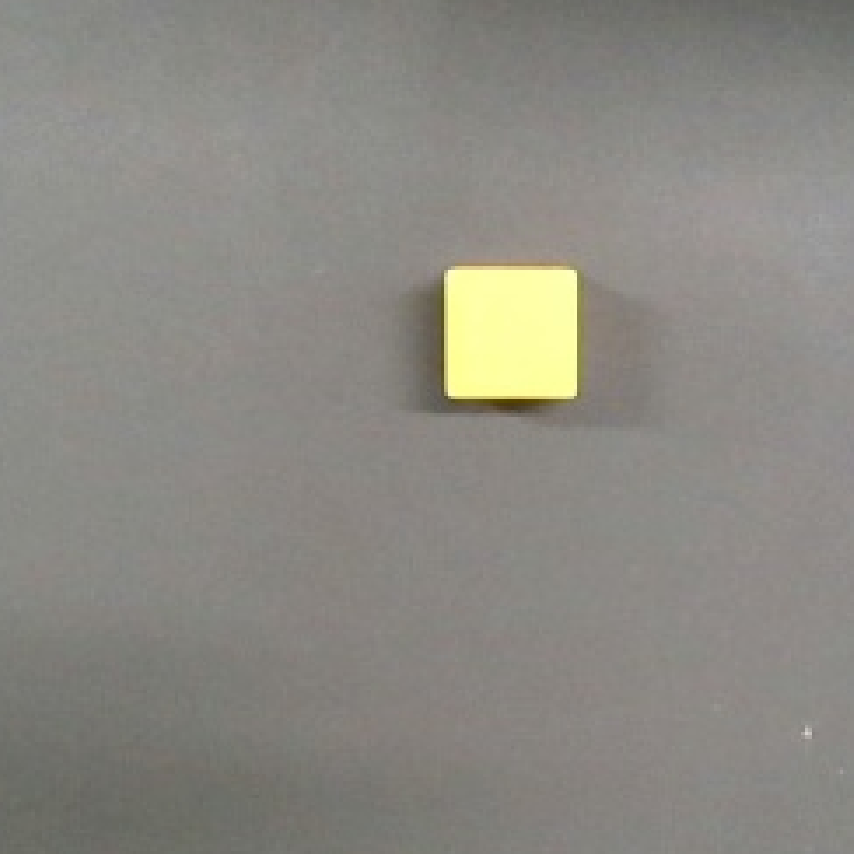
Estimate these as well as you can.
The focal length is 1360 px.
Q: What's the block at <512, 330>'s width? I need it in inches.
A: 2 in
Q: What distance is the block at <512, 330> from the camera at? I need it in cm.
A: 52 cm
